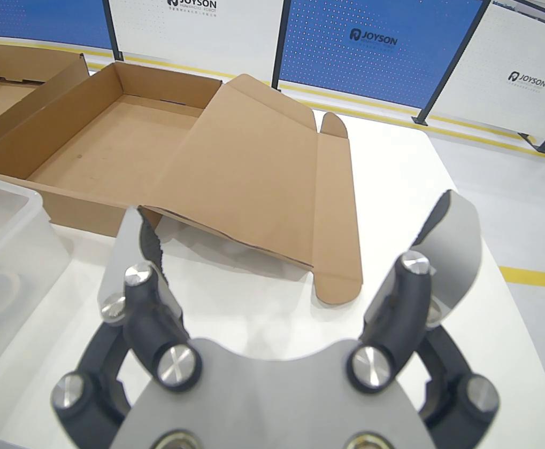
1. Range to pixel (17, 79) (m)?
0.46 m
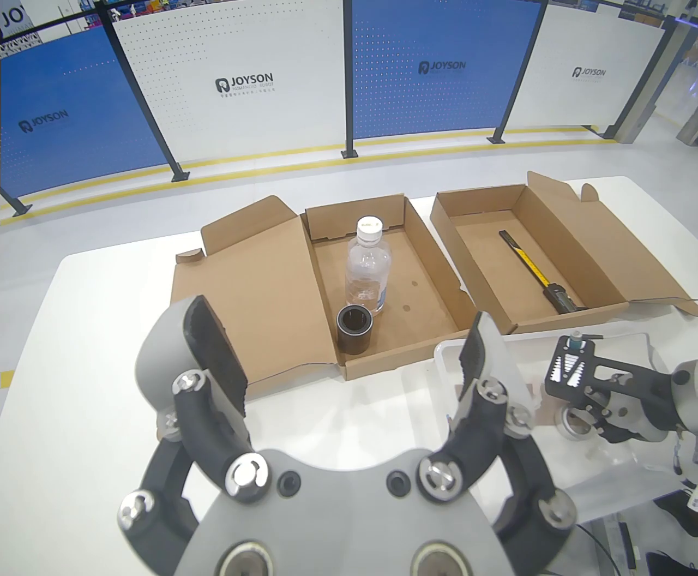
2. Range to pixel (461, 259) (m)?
0.47 m
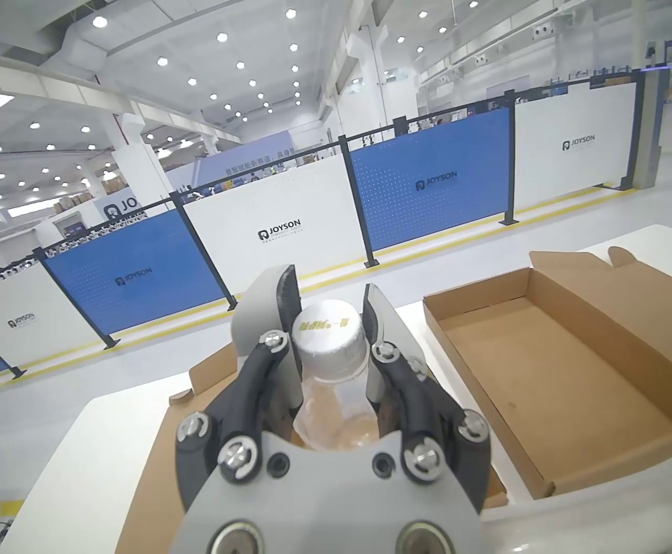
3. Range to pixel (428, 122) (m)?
2.21 m
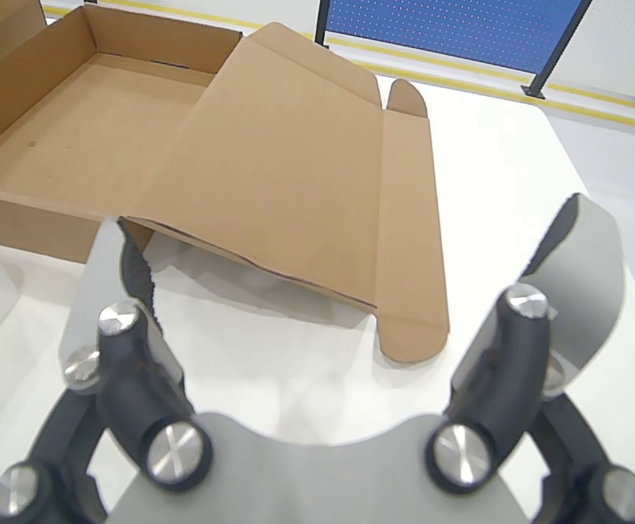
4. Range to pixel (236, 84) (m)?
0.37 m
